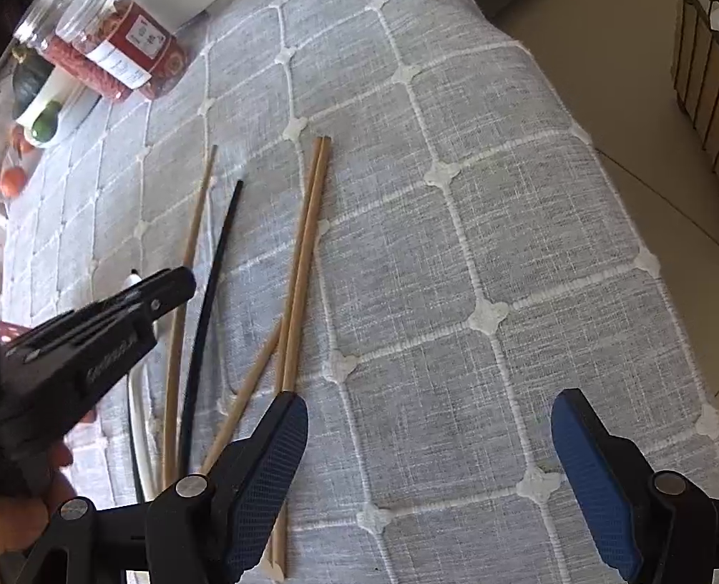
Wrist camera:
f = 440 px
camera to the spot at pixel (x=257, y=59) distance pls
About 28.1 centimetres
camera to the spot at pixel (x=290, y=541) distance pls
About 19.2 centimetres
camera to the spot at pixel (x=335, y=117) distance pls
About 23.3 centimetres
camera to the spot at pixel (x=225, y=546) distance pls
About 6.7 centimetres
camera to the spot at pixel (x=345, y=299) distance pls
About 20.5 centimetres
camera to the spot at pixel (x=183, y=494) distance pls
About 7.5 centimetres
